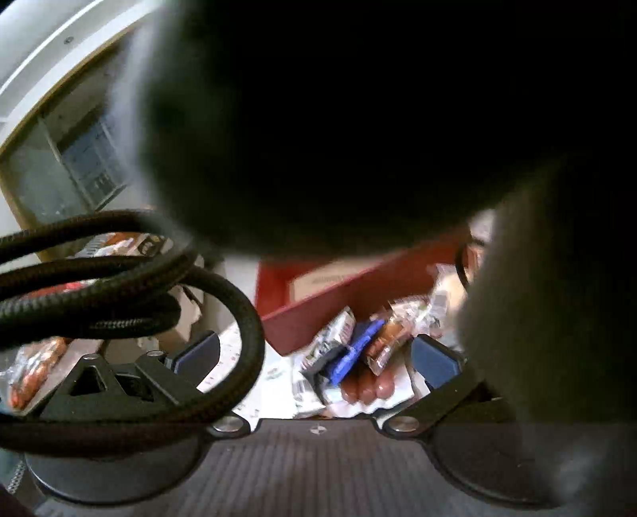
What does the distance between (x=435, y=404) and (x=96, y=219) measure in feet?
0.329

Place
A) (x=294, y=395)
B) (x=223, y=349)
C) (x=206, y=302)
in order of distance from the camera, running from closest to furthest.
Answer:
(x=294, y=395) → (x=223, y=349) → (x=206, y=302)

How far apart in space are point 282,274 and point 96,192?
4039 mm

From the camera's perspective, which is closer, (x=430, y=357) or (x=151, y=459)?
(x=151, y=459)

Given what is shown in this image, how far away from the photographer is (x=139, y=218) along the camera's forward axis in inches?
2.76

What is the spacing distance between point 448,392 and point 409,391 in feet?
0.682

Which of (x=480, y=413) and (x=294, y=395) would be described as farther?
(x=294, y=395)

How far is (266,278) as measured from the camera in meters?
0.458

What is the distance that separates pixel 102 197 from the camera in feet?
10.370

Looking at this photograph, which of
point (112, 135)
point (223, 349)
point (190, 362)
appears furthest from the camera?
point (112, 135)

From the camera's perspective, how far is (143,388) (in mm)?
79

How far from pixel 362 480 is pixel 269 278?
433mm

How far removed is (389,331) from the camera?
0.280 metres

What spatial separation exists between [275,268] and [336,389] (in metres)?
0.252

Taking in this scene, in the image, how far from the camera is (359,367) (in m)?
0.287

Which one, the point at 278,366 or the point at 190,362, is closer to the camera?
the point at 190,362

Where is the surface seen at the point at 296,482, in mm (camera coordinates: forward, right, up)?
(42, -4, -38)

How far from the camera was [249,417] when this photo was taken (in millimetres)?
312

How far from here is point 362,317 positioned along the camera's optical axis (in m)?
0.347

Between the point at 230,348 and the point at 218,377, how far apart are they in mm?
55

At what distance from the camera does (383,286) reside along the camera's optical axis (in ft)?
1.100

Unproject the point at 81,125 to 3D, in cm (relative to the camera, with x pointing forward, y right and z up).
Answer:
(265.2, -310.3, 186.1)

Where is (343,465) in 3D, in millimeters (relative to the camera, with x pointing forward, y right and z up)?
(46, 5, -37)
